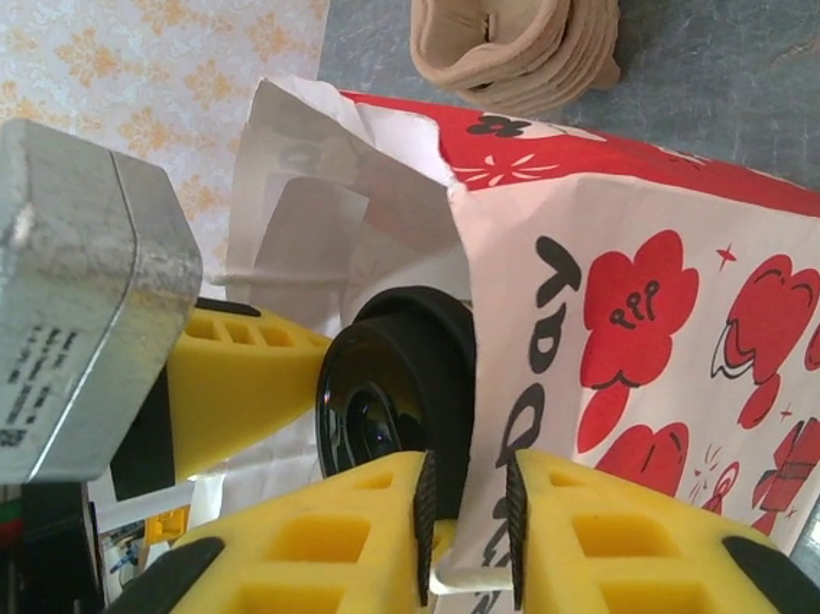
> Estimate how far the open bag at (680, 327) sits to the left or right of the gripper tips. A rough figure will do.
Approximately 5 centimeters to the right.
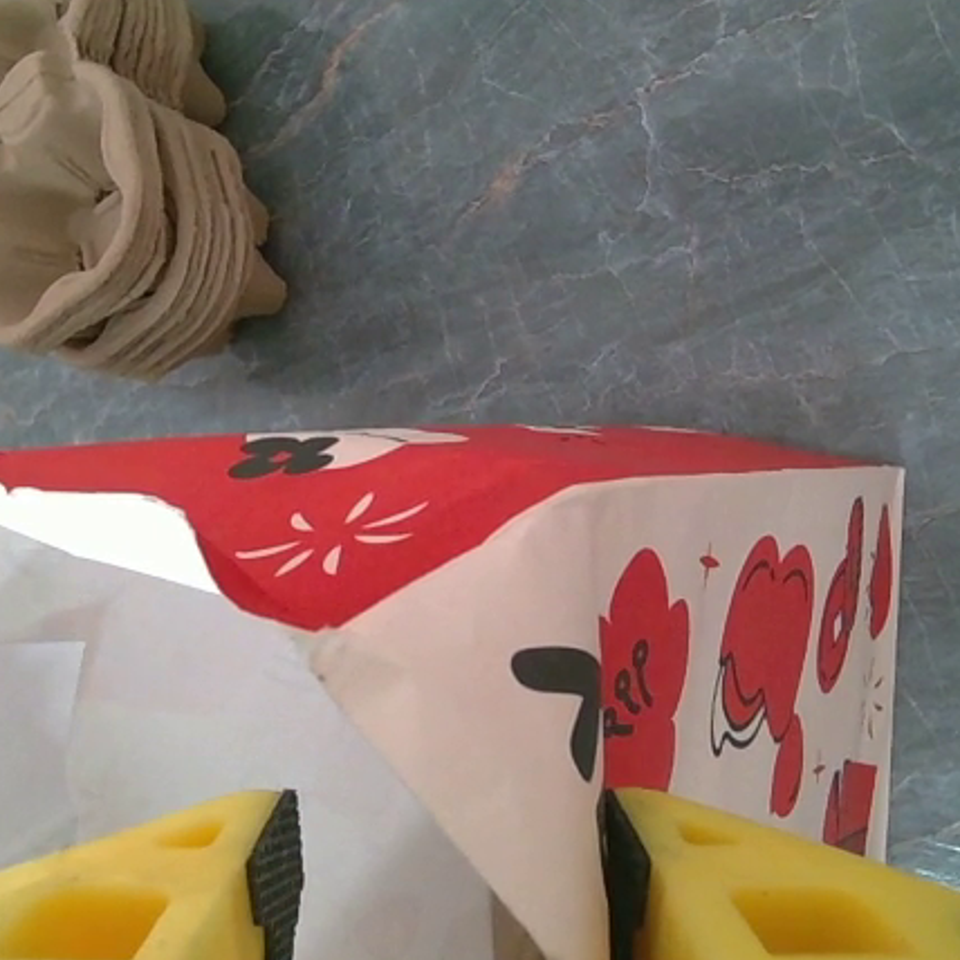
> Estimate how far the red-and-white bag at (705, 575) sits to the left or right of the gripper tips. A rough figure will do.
Approximately 4 centimeters to the right.
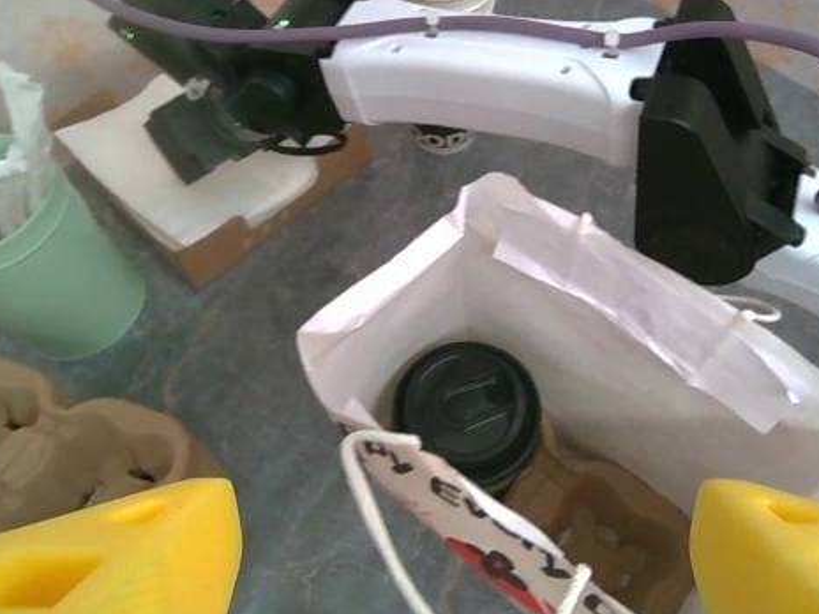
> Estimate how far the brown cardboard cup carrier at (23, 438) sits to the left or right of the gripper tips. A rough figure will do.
Approximately 27 centimeters to the left.
